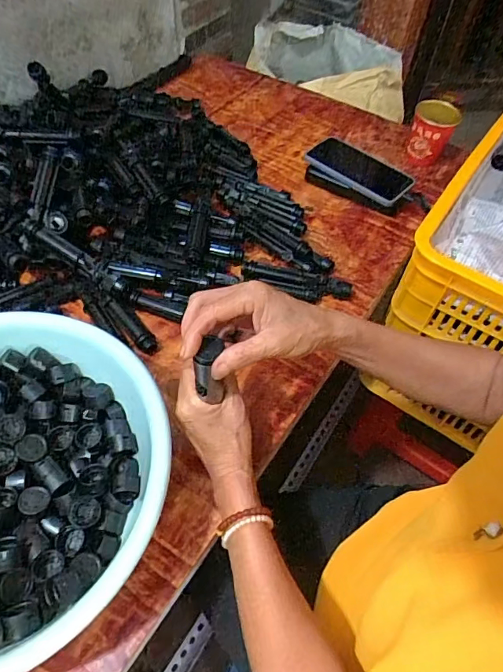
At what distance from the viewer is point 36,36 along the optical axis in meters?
0.691

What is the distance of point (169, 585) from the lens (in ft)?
1.363

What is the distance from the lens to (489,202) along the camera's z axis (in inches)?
27.03

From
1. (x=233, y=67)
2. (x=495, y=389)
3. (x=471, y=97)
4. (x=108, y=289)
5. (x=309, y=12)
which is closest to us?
(x=495, y=389)

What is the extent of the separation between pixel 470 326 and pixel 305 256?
224 millimetres

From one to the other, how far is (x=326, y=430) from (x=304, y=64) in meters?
0.877

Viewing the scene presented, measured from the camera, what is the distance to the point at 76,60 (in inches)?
29.44

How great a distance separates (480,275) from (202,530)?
41.5 centimetres

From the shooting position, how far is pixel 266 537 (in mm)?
386

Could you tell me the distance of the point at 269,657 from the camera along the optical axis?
13.20 inches

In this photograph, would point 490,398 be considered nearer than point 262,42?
Yes

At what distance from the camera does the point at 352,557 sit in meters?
0.474

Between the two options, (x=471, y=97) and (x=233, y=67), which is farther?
(x=471, y=97)

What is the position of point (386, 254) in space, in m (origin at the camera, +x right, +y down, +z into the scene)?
(0.189, -0.114, 0.653)

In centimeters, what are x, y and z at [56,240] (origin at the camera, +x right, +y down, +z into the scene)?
(-23.2, -11.4, 55.3)

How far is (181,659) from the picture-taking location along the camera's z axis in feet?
2.708

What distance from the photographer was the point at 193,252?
611 mm

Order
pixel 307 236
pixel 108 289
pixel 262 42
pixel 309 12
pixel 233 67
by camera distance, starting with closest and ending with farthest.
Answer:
1. pixel 108 289
2. pixel 307 236
3. pixel 233 67
4. pixel 262 42
5. pixel 309 12

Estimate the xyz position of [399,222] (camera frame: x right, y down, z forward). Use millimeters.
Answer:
(221, -170, 695)

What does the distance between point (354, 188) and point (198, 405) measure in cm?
45.7

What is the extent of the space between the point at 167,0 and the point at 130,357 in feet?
2.512

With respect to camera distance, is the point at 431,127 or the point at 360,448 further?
the point at 360,448

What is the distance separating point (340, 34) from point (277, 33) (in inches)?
5.59
